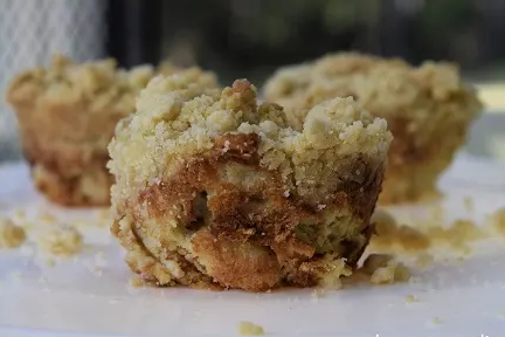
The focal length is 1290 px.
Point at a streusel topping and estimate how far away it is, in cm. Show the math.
Location: (237, 110)
Endpoints: (118, 126), (389, 141)
Size in the image = sqrt((389 - 118)^2 + (141 - 126)^2) = 271 px
Physical size: about 6.9 cm
Distance from the camera = focal length * physical size / size in the image = 1290 * 6.9 / 271 = 32.8 cm
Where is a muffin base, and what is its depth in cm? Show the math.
Location: (243, 222)
Endpoints: (112, 227), (367, 220)
Size in the image = sqrt((367 - 112)^2 + (227 - 220)^2) = 255 px
Physical size: about 6.4 cm
Distance from the camera = focal length * physical size / size in the image = 1290 * 6.4 / 255 = 32.4 cm
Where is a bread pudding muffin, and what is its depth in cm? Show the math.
Location: (242, 187)
Endpoints: (113, 185), (378, 192)
Size in the image = sqrt((378 - 113)^2 + (192 - 185)^2) = 265 px
Physical size: about 6.6 cm
Distance from the camera = focal length * physical size / size in the image = 1290 * 6.6 / 265 = 32.1 cm
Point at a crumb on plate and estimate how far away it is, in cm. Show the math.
Location: (385, 269)
Endpoints: (362, 265), (409, 275)
Size in the image = sqrt((409 - 362)^2 + (275 - 265)^2) = 48 px
Physical size: about 1.2 cm
Distance from the camera = focal length * physical size / size in the image = 1290 * 1.2 / 48 = 32.2 cm
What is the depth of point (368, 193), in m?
0.337
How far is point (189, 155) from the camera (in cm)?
32.0
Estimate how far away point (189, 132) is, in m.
0.323
